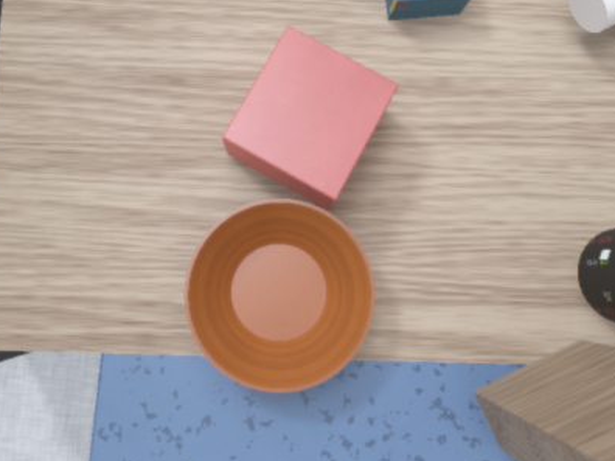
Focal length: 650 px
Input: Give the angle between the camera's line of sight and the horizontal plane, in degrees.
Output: 85
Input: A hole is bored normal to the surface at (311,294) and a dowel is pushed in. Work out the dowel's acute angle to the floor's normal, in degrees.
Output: 0
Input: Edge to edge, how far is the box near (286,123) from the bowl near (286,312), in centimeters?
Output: 0.5
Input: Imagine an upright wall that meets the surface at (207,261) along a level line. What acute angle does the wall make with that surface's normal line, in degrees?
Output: 53
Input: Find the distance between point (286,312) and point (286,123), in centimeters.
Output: 10.6
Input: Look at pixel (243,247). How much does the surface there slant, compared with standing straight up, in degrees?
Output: 39
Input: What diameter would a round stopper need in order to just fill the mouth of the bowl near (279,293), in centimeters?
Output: 9.4
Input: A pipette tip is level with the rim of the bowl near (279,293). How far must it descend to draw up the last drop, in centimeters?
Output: 2.7
